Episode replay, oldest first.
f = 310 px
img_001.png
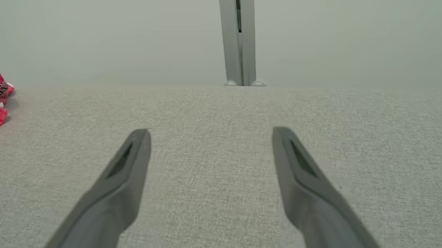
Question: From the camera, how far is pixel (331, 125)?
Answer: Approximately 0.356 meters.

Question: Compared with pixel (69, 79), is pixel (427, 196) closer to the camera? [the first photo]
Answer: Yes.

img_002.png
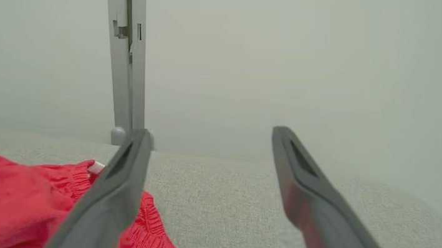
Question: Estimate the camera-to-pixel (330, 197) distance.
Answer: Approximately 0.081 meters.

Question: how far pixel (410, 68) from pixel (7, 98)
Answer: Approximately 0.934 meters.

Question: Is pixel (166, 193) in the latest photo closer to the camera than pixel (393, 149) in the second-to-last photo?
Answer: No.

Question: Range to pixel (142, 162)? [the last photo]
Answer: Approximately 0.096 meters.

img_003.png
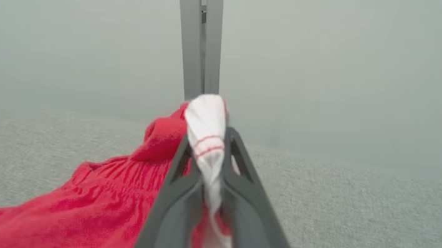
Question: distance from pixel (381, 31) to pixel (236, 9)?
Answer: Approximately 0.234 meters.

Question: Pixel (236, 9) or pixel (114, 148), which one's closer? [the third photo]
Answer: Pixel (114, 148).

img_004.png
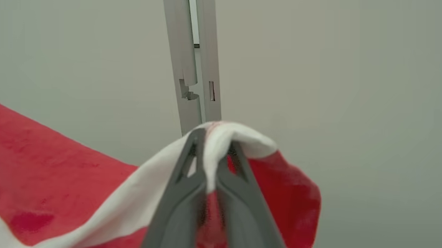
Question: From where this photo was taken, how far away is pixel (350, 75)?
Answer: Approximately 0.436 meters.

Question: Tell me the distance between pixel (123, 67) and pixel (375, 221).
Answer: Approximately 0.496 meters.

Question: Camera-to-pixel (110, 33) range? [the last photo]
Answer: Approximately 0.504 meters.

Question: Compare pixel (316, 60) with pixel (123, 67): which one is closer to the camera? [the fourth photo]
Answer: Pixel (316, 60).

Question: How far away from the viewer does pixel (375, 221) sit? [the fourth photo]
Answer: Approximately 0.527 meters.

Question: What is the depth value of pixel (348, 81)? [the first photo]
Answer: Approximately 0.725 meters.

